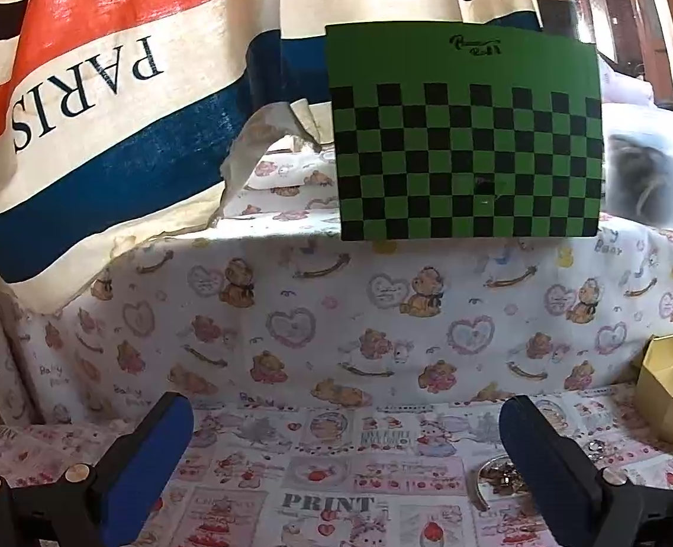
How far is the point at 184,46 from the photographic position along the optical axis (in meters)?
0.22

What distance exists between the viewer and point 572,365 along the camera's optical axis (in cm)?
25.4

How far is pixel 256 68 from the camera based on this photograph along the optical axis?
0.20 metres

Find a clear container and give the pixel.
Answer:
(641, 174)

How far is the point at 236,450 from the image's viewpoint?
237mm

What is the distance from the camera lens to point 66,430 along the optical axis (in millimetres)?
256

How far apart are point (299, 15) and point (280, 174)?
0.513ft

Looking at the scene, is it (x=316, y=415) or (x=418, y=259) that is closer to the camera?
(x=418, y=259)

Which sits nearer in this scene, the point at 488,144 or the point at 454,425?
the point at 488,144

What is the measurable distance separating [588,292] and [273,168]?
30.3 centimetres

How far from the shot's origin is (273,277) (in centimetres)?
25.5

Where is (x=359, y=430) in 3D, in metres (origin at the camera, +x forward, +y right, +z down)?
(0.251, 0.017, 0.116)

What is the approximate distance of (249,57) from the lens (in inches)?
7.92

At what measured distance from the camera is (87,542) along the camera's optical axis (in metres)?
0.04

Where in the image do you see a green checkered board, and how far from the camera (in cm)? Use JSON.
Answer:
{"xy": [464, 156], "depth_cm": 19.4}

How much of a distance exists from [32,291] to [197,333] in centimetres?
15.6

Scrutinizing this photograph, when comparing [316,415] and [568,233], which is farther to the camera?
[316,415]

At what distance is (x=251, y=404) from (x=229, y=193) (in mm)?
175

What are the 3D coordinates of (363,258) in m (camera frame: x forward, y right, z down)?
(0.244, 0.018, -0.010)
